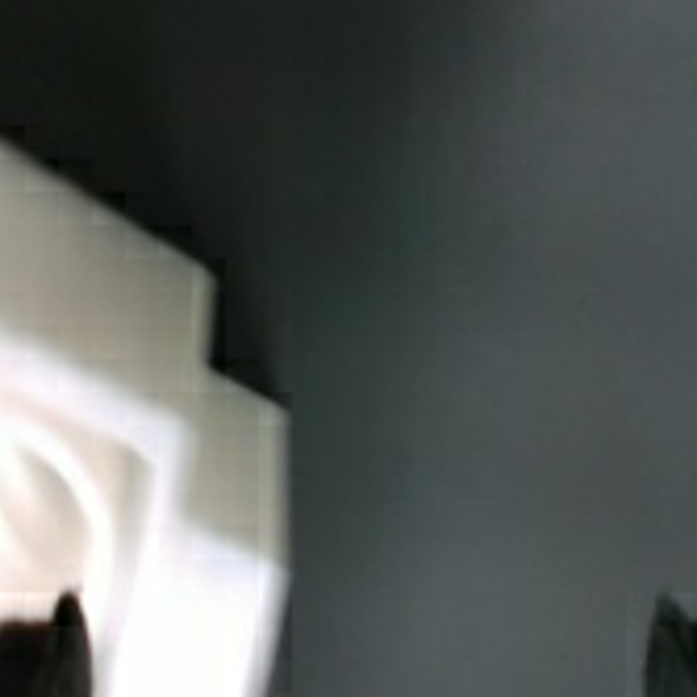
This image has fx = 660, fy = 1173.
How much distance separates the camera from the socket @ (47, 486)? About 6.2 inches
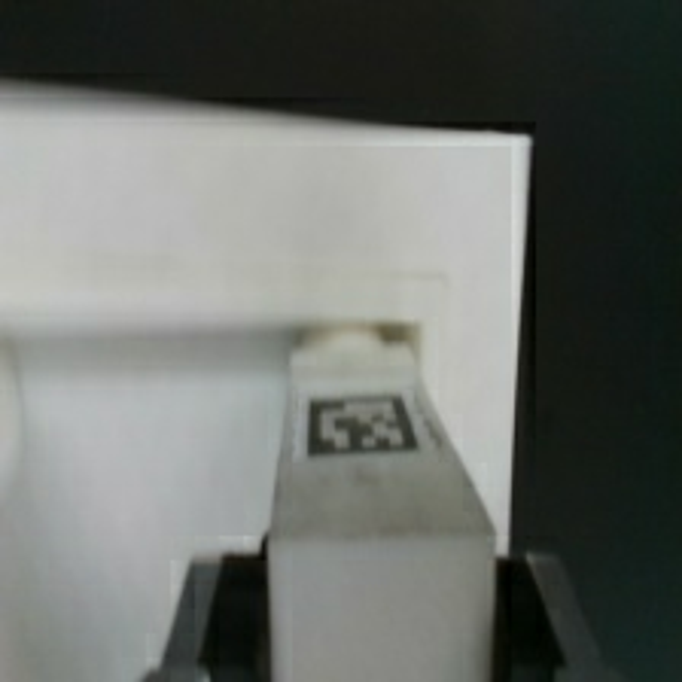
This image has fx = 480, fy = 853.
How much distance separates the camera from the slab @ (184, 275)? About 4.8 inches
